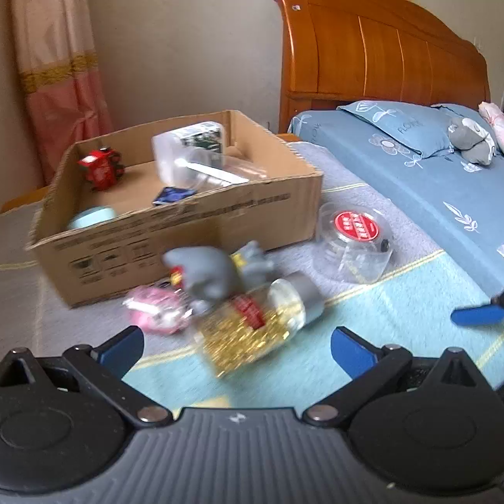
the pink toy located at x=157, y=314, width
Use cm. about 3.5cm
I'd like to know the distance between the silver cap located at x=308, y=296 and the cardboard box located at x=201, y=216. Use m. about 0.099m
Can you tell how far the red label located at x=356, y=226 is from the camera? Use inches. about 9.8in
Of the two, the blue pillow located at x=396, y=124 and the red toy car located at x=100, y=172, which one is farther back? the blue pillow
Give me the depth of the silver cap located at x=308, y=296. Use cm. about 19.3cm
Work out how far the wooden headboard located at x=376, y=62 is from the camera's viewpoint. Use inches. about 36.7in
